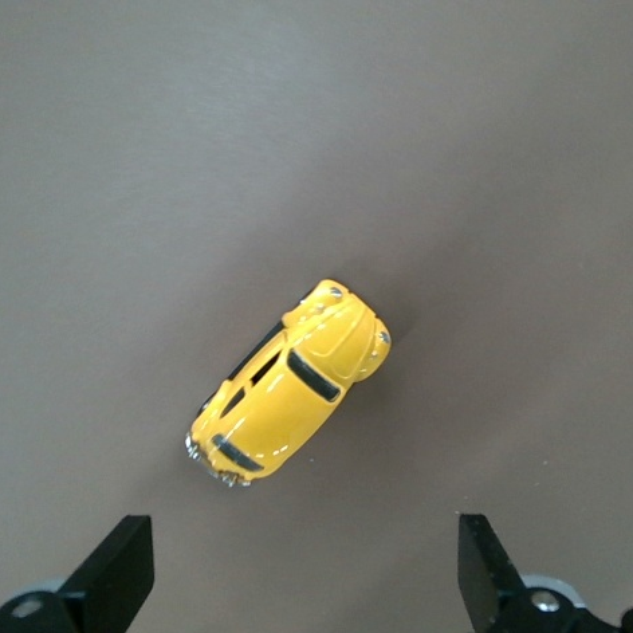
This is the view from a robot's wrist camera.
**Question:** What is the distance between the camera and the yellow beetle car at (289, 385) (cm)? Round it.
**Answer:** Approximately 22 centimeters.

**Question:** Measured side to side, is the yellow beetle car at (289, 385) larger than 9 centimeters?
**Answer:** No.

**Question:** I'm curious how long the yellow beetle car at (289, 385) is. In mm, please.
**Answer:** Estimated 107 millimeters.

